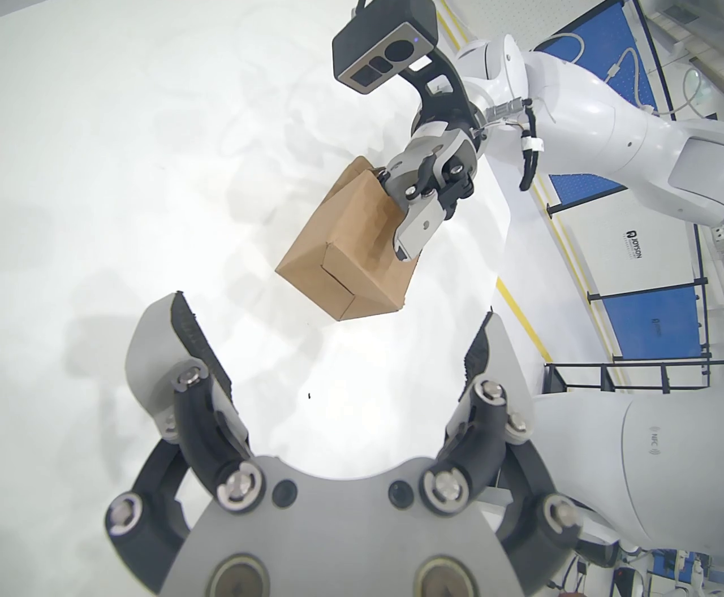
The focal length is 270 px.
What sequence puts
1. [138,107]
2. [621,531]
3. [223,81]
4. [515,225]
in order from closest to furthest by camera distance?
[138,107]
[223,81]
[621,531]
[515,225]

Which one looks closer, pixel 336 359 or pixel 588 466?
pixel 336 359

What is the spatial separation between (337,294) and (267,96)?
8.06 inches

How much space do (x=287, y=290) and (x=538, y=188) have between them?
3.226m

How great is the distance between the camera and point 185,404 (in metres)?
0.070

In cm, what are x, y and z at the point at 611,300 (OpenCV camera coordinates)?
(297.2, -3.1, 286.7)

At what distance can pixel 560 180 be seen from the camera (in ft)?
7.950

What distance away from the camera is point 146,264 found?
0.173 metres

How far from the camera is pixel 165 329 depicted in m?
0.080

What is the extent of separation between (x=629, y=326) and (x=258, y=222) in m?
4.244

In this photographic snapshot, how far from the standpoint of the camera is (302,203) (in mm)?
263

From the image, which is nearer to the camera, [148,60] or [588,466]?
[148,60]

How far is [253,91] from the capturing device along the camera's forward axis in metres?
0.244

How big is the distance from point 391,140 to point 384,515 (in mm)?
419

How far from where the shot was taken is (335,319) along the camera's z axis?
26.5 cm

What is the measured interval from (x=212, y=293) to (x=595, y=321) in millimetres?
4211

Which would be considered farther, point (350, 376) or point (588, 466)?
point (588, 466)

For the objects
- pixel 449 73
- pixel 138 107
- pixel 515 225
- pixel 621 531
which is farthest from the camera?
pixel 515 225

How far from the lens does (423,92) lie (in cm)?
22.5

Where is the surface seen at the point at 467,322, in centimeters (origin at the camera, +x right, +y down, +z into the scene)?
(19.8, 3.2, 44.0)

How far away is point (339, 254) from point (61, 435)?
0.624 ft

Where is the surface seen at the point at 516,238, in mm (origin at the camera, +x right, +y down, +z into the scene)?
(1390, -531, 2172)

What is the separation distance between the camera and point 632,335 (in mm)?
2907
